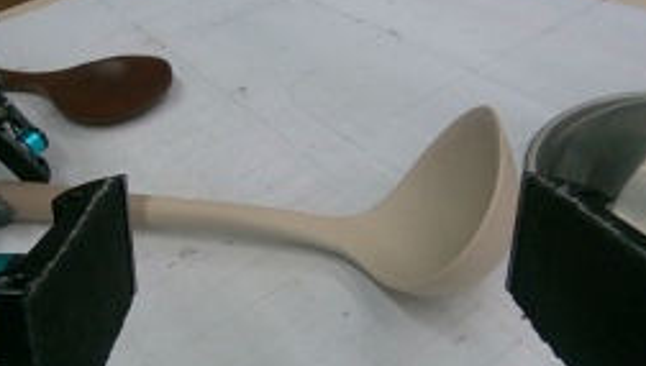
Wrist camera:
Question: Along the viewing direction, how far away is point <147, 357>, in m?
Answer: 0.219 m

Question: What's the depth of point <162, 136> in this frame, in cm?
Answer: 34.0 cm

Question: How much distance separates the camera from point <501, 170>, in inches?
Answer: 7.8 in

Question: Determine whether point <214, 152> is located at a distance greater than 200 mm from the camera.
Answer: Yep

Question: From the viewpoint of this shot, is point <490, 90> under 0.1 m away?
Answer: Nope

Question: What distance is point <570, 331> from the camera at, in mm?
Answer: 89 mm

